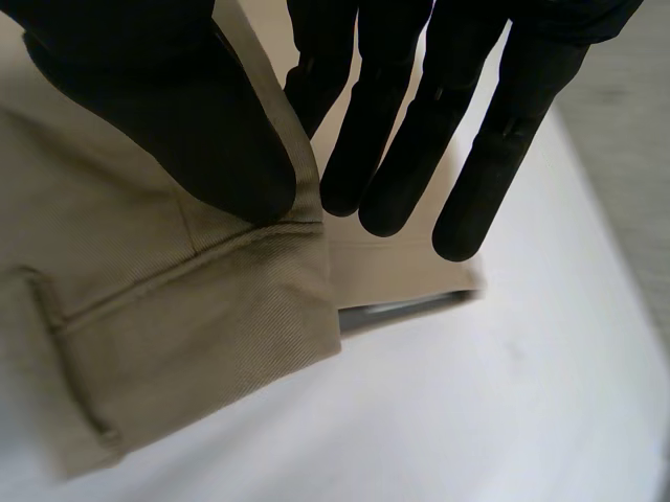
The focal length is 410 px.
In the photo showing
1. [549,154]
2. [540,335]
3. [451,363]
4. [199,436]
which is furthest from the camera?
[549,154]

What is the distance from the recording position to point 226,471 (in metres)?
0.183

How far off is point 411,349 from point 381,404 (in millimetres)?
46

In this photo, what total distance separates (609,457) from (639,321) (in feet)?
0.879

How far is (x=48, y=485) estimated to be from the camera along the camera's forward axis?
14.7cm

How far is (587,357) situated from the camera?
441 mm

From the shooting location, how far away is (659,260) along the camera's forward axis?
22.98 inches

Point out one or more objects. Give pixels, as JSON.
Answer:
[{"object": "cloth", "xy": [179, 325]}]

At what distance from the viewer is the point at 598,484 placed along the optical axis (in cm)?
37.2

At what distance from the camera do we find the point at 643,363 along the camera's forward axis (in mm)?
543

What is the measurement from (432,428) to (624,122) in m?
0.543

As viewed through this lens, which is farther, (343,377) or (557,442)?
(557,442)

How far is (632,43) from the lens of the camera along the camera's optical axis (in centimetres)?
54.2

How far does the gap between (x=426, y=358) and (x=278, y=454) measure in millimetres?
127

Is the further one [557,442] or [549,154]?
[549,154]

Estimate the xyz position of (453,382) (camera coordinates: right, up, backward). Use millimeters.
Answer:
(87, -96, -294)

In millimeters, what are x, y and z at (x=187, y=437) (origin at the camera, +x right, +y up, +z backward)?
(-62, -83, -178)

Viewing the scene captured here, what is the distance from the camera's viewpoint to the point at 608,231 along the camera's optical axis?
617 millimetres
